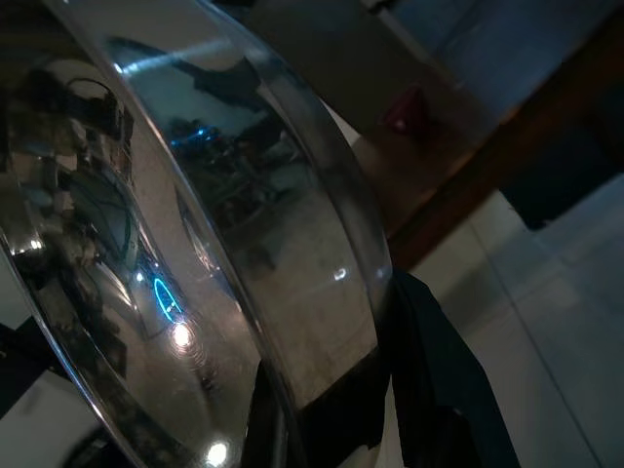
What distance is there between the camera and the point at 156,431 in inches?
7.59

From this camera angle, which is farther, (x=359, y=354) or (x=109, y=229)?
(x=109, y=229)

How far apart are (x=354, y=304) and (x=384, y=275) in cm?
1.1

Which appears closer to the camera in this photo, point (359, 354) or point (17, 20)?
point (359, 354)

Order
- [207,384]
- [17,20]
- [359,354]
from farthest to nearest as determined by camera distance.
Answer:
[207,384]
[17,20]
[359,354]

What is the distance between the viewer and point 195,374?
0.590ft

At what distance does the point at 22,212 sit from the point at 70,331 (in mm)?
63

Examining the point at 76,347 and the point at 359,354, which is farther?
the point at 76,347

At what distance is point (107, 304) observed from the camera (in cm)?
19.6

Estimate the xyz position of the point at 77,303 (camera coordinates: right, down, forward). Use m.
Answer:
(-0.119, 0.038, 0.199)

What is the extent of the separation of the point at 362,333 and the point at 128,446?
17.4 centimetres

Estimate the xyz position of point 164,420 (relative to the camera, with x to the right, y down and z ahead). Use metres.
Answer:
(-0.072, 0.094, 0.193)

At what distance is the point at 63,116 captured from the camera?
0.159 metres

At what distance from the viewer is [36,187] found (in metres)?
0.188

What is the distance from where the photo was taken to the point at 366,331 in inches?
2.83

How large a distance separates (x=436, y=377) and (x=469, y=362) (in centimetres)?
1.6

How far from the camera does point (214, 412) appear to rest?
177 mm

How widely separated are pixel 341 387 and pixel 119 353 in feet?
0.565

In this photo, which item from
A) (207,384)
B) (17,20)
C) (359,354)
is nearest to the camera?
(359,354)

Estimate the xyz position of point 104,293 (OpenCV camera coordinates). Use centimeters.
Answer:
(-10.3, 3.2, 19.5)

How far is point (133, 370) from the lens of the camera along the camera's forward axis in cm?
20.0

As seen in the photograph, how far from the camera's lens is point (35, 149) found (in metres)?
0.175

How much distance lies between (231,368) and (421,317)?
4.33 inches
